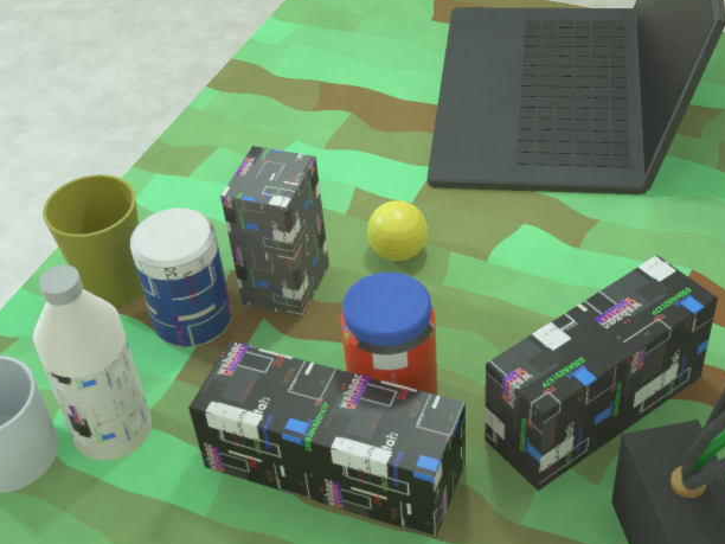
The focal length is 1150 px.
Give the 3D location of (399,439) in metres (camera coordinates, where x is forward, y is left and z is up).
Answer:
(0.854, -0.028, -0.124)

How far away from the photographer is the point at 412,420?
2.839 ft

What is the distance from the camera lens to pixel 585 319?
90.2 cm

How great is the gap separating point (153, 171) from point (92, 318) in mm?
384

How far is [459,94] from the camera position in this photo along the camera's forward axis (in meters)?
1.264

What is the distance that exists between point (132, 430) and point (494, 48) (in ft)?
2.090

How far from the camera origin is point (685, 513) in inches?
30.79

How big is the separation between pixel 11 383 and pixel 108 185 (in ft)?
0.685

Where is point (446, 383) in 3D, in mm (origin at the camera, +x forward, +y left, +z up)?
(992, -72, -96)

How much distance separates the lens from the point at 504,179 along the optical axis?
1158 mm

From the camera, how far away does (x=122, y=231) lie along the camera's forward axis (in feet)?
3.345

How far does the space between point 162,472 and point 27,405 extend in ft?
0.404

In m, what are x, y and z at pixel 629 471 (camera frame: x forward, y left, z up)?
(0.831, -0.191, -0.142)

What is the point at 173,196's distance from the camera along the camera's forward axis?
1.194m

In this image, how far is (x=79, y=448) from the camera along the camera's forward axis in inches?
37.74

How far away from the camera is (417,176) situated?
119.0cm

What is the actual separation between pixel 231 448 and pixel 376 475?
125 millimetres
